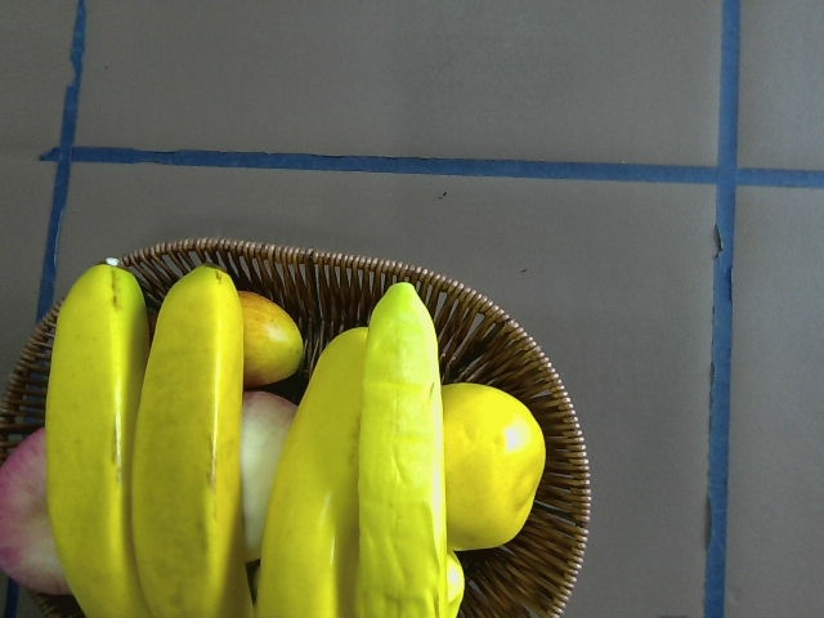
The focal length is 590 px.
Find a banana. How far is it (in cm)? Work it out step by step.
Position in the image: (101, 334)
Edges: (46, 439), (133, 439)
Apparent span = 133 - 46 = 87 px
Physical span ≈ 3.7 cm
Distance = focal length · physical span / apparent span = 590 · 3.7 / 87 = 25.1 cm
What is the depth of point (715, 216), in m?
0.333
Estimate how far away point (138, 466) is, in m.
0.243
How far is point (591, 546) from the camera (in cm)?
32.6
